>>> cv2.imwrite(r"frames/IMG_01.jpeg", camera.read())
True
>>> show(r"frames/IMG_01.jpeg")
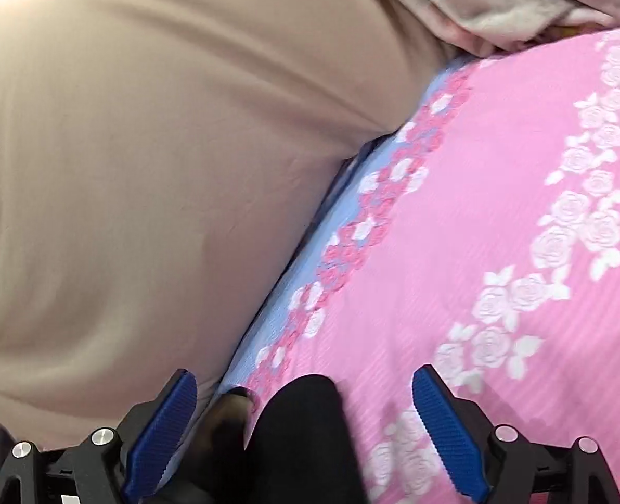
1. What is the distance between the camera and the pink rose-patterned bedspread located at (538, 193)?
15.1 cm.
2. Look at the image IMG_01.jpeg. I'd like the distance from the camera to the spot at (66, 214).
35.5 cm.
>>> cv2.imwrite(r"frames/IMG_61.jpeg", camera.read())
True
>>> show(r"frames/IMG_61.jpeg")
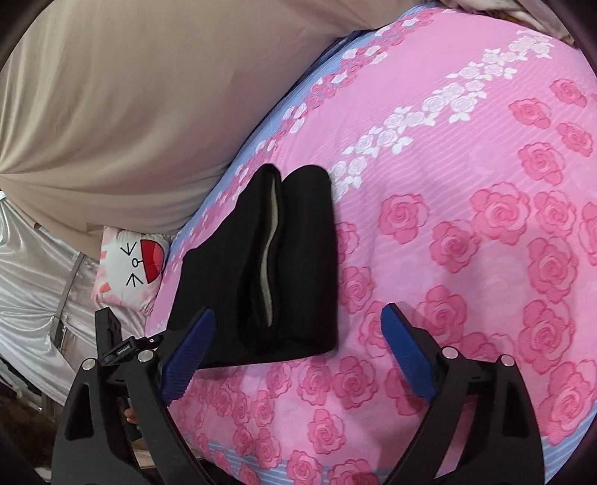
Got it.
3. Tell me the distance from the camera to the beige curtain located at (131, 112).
35.8 cm.
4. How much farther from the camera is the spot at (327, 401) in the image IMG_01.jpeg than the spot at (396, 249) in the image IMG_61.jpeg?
7.1 cm.
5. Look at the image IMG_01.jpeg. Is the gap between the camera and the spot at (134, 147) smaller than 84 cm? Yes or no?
Yes.
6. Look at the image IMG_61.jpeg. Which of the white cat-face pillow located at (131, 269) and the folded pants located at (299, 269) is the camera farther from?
The white cat-face pillow.
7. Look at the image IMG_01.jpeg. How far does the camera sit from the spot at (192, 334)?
46.2 cm.
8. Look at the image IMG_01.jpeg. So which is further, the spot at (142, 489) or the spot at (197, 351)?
The spot at (197, 351).
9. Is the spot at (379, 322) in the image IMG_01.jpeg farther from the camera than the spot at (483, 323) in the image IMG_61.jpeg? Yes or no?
Yes.
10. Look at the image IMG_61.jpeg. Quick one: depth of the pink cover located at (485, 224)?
9.3 cm.
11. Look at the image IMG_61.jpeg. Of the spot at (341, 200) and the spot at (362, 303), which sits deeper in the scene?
The spot at (341, 200).
